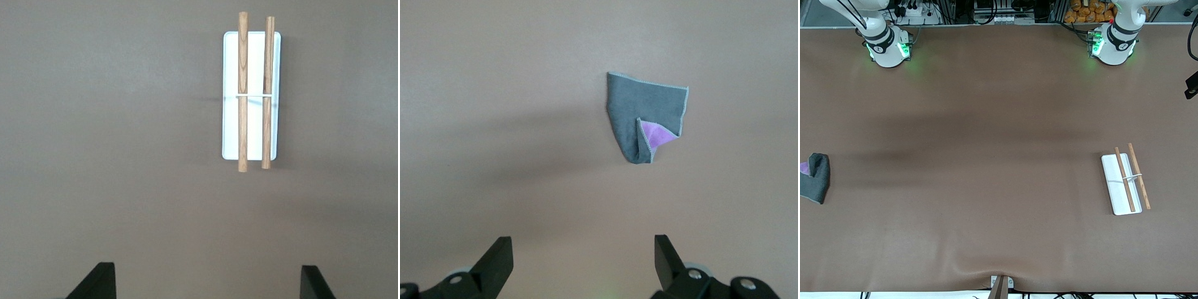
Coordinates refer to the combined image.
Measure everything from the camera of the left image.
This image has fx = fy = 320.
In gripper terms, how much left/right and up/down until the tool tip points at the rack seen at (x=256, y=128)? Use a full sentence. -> In the wrist camera view, aligning the jaws with the rack seen at (x=256, y=128) takes a move of 6.2 centimetres to the right and 9.1 centimetres up.
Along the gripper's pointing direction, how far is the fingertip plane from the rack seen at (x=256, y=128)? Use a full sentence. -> Along the tool axis, the rack seen at (x=256, y=128) sits beyond the tool tip by 43.4 centimetres.
